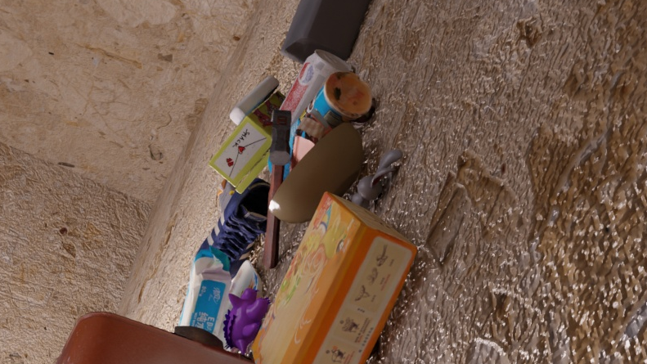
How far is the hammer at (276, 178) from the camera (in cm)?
105.2
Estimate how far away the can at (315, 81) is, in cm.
122.2
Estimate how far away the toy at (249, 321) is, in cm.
110.7
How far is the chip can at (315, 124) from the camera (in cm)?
109.3
